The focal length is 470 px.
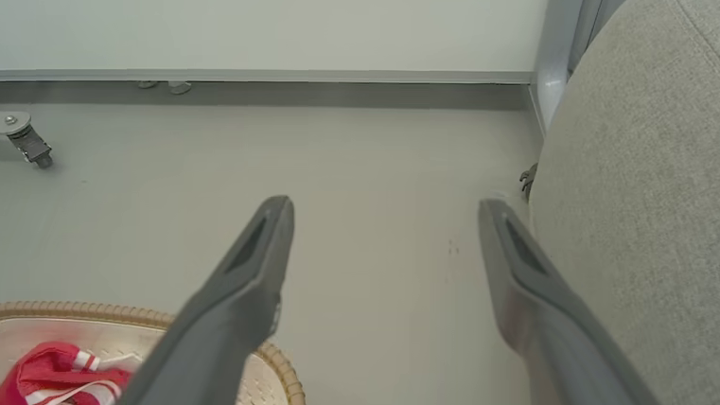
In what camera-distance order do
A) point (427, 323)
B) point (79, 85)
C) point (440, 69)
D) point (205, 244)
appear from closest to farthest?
point (427, 323)
point (205, 244)
point (440, 69)
point (79, 85)

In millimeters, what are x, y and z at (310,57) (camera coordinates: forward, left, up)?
(654, 70, 207)

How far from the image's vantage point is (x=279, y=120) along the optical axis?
71.6cm

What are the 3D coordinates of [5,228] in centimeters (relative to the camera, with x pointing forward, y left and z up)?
(61.0, 46.5, -3.4)

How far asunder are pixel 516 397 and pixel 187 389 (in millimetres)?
421

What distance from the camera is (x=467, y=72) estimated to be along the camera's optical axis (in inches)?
25.37

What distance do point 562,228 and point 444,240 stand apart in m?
0.24

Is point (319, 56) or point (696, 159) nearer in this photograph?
point (696, 159)

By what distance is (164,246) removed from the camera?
57.0 cm

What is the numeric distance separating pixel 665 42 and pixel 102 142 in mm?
733

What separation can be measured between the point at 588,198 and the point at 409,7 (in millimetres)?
406

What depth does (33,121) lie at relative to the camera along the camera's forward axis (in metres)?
0.76

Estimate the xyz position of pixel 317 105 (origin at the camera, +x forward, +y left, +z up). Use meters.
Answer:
(0.737, 0.068, 0.154)

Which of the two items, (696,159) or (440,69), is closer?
(696,159)

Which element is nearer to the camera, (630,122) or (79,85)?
(630,122)

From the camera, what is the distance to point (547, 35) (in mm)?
580

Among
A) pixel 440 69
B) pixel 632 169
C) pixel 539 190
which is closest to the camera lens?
pixel 632 169

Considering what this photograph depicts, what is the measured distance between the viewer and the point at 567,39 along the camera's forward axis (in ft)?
1.89

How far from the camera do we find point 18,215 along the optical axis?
0.62 meters

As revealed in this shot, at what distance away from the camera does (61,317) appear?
0.35 m

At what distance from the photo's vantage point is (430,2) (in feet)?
1.89

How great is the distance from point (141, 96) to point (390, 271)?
1.807 feet

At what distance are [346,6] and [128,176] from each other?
1.259ft
